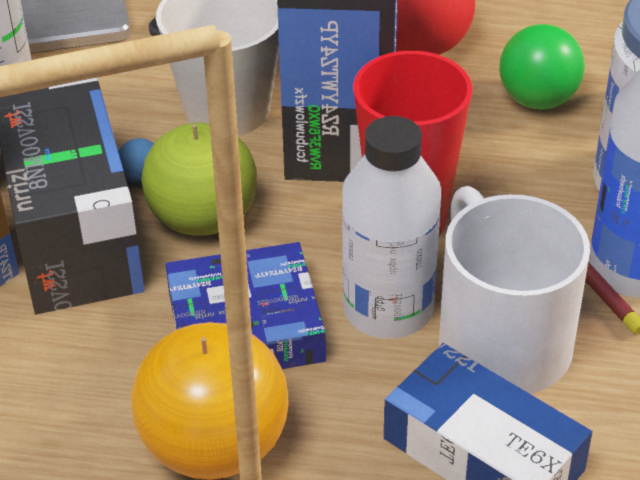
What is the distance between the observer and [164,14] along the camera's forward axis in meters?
0.936

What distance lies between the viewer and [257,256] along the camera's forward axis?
0.845 meters

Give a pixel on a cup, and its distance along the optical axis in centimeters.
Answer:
[246,58], 90.9 centimeters

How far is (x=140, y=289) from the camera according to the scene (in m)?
0.859

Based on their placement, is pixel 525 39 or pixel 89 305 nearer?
pixel 89 305

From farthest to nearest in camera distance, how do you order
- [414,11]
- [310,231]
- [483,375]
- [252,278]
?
[414,11], [310,231], [252,278], [483,375]

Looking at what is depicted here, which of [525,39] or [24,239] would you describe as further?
[525,39]

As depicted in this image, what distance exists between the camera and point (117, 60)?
0.400 m

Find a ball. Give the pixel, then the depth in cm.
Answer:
(542, 66), 93.9 cm

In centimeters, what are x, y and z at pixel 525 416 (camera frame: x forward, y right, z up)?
(74.7, 10.6, -9.1)

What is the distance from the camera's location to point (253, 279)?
2.729 ft

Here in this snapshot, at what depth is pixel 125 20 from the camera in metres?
1.039

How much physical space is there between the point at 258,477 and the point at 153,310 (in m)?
0.314

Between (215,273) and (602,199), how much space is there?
0.745 ft

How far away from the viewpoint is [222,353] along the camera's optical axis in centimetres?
72.8

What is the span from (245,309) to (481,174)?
0.472 meters

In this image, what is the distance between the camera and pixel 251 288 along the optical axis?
82.7cm

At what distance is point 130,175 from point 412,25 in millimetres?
219

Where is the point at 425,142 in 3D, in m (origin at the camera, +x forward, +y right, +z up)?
(0.817, 0.060, 0.055)
